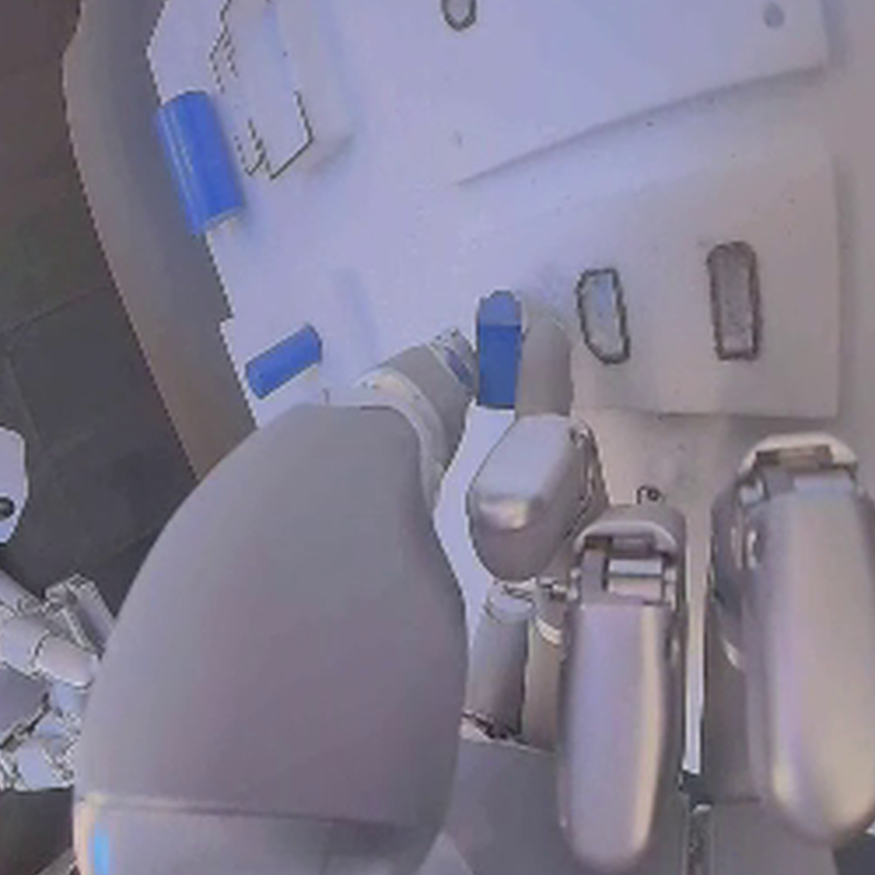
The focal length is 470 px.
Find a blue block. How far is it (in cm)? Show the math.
Position in the image: (194, 141)
Opposite edges: (179, 95), (220, 218)
Size in pixels = √((220 − 179)² + (218 − 95)²) = 130 px
Physical size ≈ 6.0 cm
Distance = focal length × physical size ÷ size in pixels = 470 × 6.0 ÷ 130 = 21.7 cm
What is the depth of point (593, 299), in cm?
12.5
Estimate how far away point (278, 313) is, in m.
0.25
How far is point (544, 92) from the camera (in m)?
0.11
